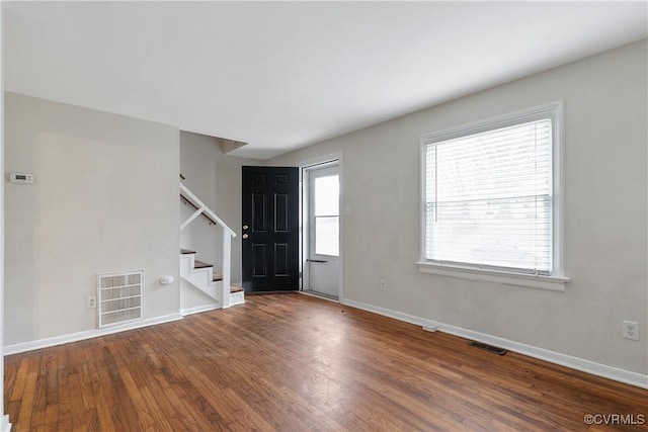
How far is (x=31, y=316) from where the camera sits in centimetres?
296

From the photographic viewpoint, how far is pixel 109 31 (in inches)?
79.9

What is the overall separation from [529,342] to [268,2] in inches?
128

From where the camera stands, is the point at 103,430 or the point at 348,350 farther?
the point at 348,350

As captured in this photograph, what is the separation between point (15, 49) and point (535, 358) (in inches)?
182

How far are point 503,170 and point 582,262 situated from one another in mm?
968

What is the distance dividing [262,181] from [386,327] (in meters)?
3.07

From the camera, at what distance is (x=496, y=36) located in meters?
2.11

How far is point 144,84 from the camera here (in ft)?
9.12

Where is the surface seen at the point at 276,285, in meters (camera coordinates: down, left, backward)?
(1.17, 0.79, -5.29)

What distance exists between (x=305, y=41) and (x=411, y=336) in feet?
9.26

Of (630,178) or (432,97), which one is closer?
(630,178)

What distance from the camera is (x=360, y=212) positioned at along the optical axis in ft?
13.9

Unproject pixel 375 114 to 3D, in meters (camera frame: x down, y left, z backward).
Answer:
(-1.17, -0.59, -3.64)

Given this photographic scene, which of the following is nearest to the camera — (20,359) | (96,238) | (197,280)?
(20,359)

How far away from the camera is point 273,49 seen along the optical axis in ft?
7.35

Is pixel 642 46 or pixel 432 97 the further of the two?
pixel 432 97

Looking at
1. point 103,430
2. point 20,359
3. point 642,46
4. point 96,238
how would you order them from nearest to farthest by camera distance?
1. point 103,430
2. point 642,46
3. point 20,359
4. point 96,238

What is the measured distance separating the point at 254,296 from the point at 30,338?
263cm

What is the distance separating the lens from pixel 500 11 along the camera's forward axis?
1864 millimetres

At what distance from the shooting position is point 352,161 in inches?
172

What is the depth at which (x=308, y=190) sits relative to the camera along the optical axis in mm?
5477

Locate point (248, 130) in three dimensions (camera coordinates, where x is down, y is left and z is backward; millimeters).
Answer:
(-1140, 999, -4176)
